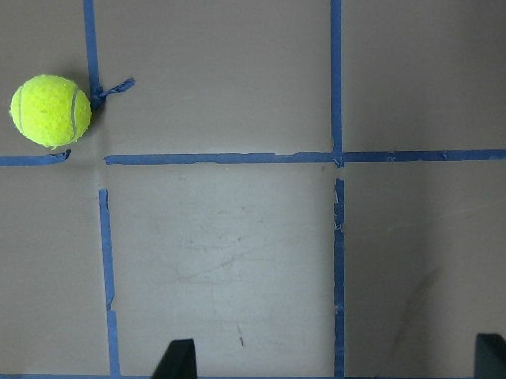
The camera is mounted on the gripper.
* **sideways alignment to the tennis ball at pixel x=50, y=110:** left: 229 mm
* **the tennis ball at pixel x=50, y=110 vertical misalignment, end effector frame:** up: 98 mm
